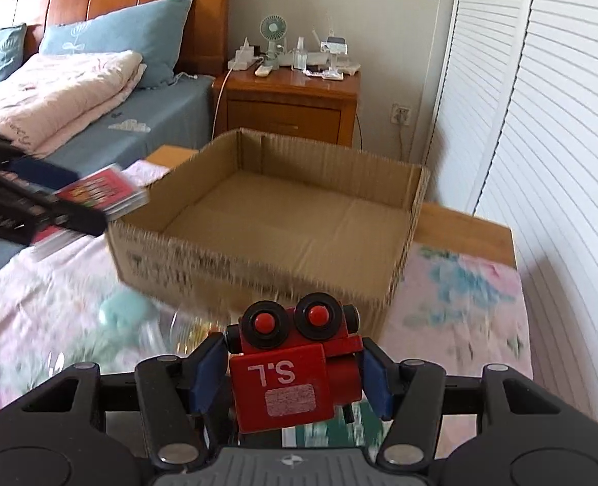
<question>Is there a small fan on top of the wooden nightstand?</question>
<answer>Yes, a small fan is standing on the nightstand.</answer>
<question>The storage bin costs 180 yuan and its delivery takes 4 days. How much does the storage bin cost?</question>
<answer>180 yuan</answer>
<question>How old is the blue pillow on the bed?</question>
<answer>Can't tell from the photo.</answer>
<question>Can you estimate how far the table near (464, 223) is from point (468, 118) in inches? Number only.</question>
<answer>24.4</answer>
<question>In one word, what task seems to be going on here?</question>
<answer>Packing</answer>
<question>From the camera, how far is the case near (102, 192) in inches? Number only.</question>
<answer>8.8</answer>
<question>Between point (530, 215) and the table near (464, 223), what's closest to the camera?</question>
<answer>table near (464, 223)</answer>
